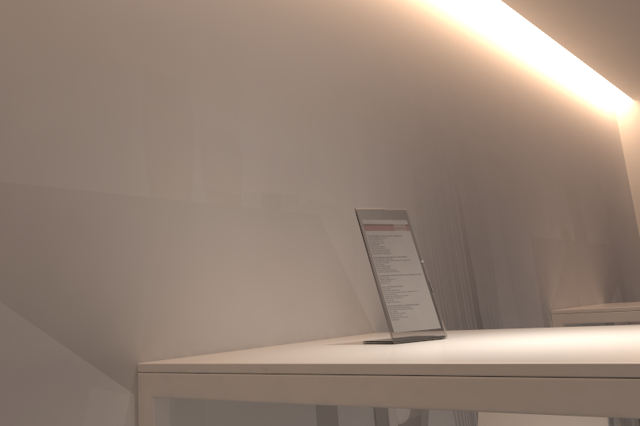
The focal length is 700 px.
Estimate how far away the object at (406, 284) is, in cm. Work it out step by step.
Opposite edges: (397, 209), (405, 342)
Actual size ≈ 33.4 cm
Size in pixels = √((405 - 397)² + (342 - 209)²) = 133 px
Depth = focal length · actual size / size in pixels = 700 · 33.4 / 133 = 175.8 cm
